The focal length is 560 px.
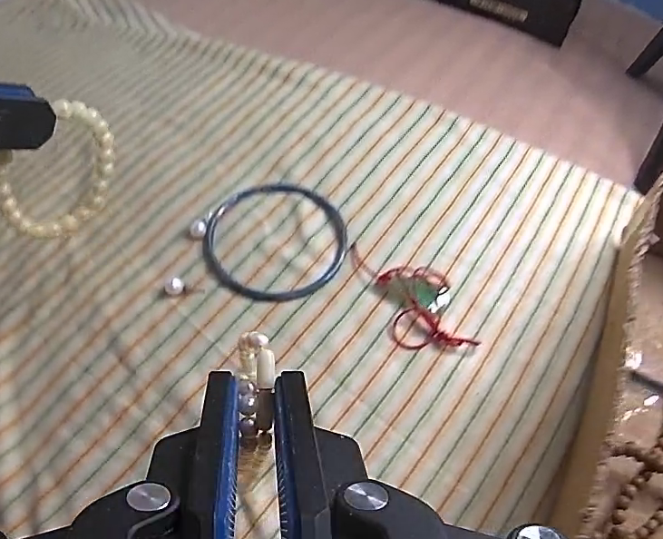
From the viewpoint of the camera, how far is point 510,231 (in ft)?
0.924

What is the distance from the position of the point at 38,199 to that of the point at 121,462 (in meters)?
0.158

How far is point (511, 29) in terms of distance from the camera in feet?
1.303

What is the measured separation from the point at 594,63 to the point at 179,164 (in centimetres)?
32.3

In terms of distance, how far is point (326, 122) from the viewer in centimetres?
32.0

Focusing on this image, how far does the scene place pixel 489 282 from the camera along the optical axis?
10.43 inches

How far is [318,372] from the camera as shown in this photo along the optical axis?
0.236m

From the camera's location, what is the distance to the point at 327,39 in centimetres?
37.1

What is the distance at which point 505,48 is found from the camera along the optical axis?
38.0 centimetres

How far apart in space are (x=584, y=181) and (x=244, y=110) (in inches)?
8.17

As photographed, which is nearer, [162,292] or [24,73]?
[162,292]

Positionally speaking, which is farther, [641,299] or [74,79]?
[74,79]

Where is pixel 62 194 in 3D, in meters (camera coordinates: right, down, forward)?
(-0.149, -0.041, 0.283)

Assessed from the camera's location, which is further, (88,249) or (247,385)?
(88,249)

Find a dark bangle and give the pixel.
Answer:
(277, 240)

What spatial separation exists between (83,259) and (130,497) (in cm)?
21.5

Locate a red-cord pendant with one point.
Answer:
[422, 308]

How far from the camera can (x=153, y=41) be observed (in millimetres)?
359

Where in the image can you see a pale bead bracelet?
(59,177)

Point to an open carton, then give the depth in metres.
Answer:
[626,313], 0.190 metres

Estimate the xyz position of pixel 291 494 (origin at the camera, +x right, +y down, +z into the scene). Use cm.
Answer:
(-0.5, 3.4, 7.9)
